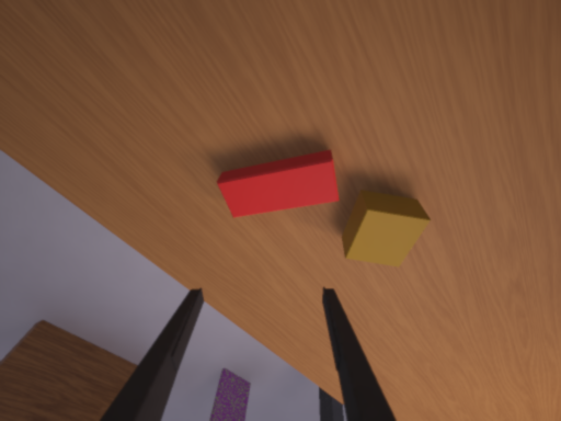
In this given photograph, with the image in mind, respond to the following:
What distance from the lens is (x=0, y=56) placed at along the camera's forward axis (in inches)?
5.86

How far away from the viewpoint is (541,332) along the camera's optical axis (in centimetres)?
27.3

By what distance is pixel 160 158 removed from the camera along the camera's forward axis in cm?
18.2

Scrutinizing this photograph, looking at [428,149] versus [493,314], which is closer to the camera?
[428,149]

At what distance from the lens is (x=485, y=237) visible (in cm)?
20.0

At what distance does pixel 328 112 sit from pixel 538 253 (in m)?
0.221

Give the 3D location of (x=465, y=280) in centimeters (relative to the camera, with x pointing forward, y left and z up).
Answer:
(23.2, -17.9, -6.7)

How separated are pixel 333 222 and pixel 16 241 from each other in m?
1.726

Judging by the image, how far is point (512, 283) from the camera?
0.752 feet

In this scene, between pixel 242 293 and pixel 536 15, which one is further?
pixel 242 293

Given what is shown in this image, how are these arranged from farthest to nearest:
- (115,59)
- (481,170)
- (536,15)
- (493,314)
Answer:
(493,314) > (481,170) > (115,59) > (536,15)

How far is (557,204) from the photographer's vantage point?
0.578 ft

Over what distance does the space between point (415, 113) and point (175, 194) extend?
185mm

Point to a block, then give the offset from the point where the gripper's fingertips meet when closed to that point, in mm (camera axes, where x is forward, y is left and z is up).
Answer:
(279,184), offset (60, -8, 55)

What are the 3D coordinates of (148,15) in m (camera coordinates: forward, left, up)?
(0.130, 0.072, 0.106)

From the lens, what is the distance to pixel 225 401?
184.5cm

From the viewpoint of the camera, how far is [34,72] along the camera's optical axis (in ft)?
0.502

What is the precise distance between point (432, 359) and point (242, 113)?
397mm
